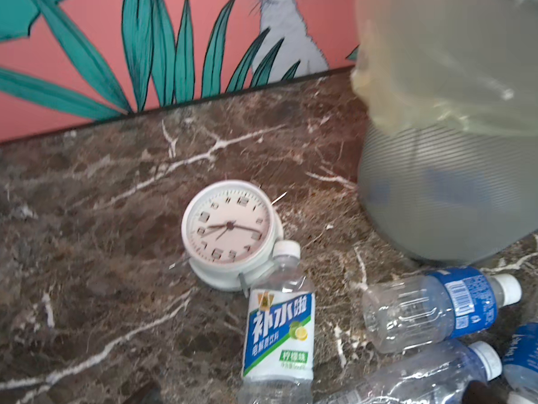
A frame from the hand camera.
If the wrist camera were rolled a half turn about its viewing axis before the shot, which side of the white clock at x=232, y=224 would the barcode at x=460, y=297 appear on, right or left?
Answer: Left.
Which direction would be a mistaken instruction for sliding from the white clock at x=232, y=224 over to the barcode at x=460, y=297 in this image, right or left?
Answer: Left.
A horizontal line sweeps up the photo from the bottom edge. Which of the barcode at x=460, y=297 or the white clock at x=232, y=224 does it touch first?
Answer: The barcode.
